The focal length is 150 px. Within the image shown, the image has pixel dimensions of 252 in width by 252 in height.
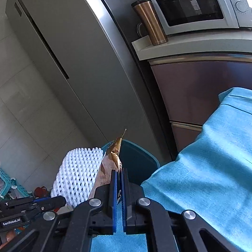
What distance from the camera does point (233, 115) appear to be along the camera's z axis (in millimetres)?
197

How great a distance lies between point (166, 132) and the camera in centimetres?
77.2

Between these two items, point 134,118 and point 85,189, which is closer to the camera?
point 85,189

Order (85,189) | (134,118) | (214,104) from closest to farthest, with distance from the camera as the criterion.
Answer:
(85,189)
(214,104)
(134,118)

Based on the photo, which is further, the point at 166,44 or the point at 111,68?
the point at 111,68

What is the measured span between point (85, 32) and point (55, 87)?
72.3 cm

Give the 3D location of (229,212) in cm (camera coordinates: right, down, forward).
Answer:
(11.2, 8.6, 10.4)

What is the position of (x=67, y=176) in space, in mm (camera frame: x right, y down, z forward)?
(-96, 82, 216)

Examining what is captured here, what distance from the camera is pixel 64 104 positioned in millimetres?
1220

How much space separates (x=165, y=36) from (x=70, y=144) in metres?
1.27

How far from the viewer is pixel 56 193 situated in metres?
0.20

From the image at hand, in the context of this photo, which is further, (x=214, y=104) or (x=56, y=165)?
(x=56, y=165)

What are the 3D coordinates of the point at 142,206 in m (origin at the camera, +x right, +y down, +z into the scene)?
(0.009, 0.043, 0.070)

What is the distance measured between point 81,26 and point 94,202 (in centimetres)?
62.7

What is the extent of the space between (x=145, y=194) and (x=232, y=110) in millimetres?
202

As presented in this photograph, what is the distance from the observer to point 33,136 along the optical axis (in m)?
1.12

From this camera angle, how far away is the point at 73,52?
2.059 ft

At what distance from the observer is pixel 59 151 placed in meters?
1.31

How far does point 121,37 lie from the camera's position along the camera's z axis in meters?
0.50

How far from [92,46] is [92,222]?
2.023 feet

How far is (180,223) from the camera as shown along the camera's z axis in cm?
6.1

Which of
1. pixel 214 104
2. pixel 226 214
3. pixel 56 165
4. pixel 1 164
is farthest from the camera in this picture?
pixel 56 165

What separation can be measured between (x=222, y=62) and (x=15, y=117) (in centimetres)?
139.8
